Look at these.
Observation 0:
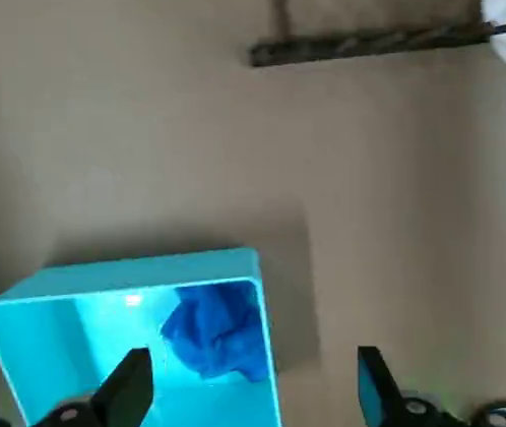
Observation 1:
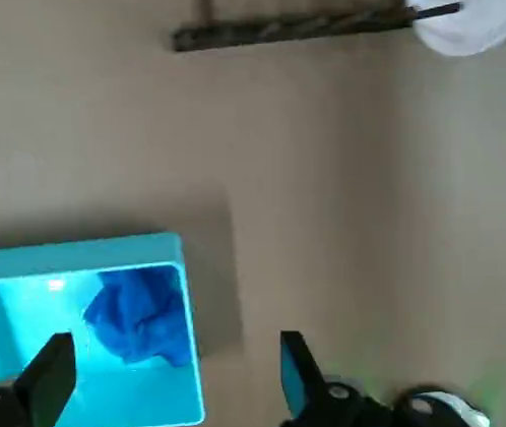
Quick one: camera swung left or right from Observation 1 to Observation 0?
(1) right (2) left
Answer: (2) left
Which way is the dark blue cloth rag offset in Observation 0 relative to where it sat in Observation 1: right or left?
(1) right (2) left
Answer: (1) right
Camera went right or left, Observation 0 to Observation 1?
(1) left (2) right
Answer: (2) right
